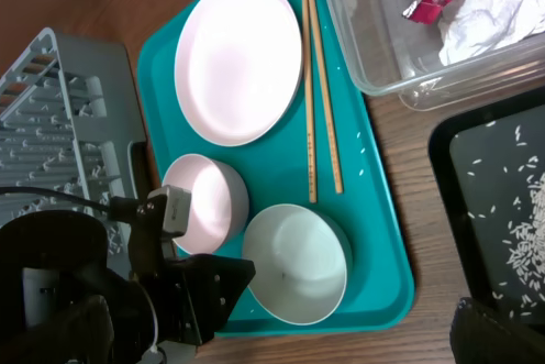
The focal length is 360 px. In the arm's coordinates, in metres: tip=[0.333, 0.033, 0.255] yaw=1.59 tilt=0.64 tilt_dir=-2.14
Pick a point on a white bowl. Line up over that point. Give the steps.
White bowl: at (296, 242)
Where the gripper would land: (436, 203)
Gap right in the image ≈ -0.141 m
Gap up in the image ≈ -0.054 m
Image right, in the arm's axes = (cos(yaw), sin(yaw)) = (cos(1.59), sin(1.59)) = (-0.019, 1.000)
Image up, in the arm's axes = (-sin(yaw), cos(yaw)) = (-1.000, -0.019)
Move = gap right × image right + gap up × image up = -0.141 × (-0.019, 1.000) + (-0.054) × (-1.000, -0.019) = (0.057, -0.140) m
New position = tip + move = (0.333, 0.033) + (0.057, -0.140) = (0.390, -0.107) m
Length of the move = √(0.057² + (-0.140)²) = 0.151 m
Lined up before the move (within 0.02 m)? 0.151 ≥ 0.02, so no
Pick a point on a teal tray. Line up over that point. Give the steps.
Teal tray: at (268, 161)
Where the gripper would land: (436, 203)
Gap right in the image ≈ -0.180 m
Gap up in the image ≈ 0.034 m
Image right, in the arm's axes = (cos(yaw), sin(yaw)) = (cos(1.59), sin(1.59)) = (-0.019, 1.000)
Image up, in the arm's axes = (-sin(yaw), cos(yaw)) = (-1.000, -0.019)
Move = gap right × image right + gap up × image up = -0.180 × (-0.019, 1.000) + 0.034 × (-1.000, -0.019) = (-0.031, -0.181) m
New position = tip + move = (0.333, 0.033) + (-0.031, -0.181) = (0.302, -0.148) m
Length of the move = √((-0.031)² + (-0.181)²) = 0.184 m
Lined up before the move (within 0.02 m)? 0.184 ≥ 0.02, so no
